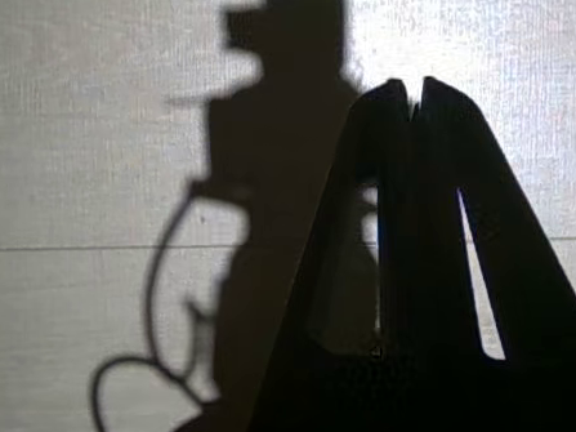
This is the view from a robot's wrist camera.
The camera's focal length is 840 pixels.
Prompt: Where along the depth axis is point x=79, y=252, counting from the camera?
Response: 57.7 cm

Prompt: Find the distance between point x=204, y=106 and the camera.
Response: 55.2 cm

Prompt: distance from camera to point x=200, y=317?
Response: 58.0 cm

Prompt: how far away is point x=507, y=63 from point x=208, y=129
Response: 20.0 cm

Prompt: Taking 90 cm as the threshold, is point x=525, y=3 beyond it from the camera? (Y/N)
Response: N

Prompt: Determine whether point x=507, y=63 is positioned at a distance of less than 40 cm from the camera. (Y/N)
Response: N

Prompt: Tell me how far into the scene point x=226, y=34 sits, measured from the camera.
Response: 54.3 cm

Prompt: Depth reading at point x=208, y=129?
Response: 55.5 cm

